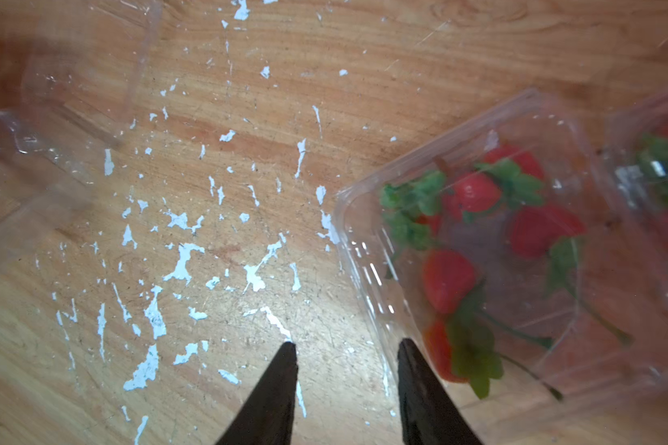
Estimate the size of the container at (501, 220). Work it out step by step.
Real size ≈ 12.6 cm
Edges: (383, 352), (632, 220)
Size in pixels = √((632 − 383)² + (352 − 220)²) = 282 px
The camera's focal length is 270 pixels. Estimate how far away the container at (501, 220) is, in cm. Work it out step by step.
Depth = focal length × real size ÷ size in pixels = 270 × 12.6 ÷ 282 = 12.1 cm
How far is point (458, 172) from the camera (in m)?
0.14
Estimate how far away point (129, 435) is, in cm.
18.0
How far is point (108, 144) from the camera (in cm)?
20.0
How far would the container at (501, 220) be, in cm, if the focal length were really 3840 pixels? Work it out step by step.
Depth = focal length × real size ÷ size in pixels = 3840 × 12.6 ÷ 282 = 171.6 cm
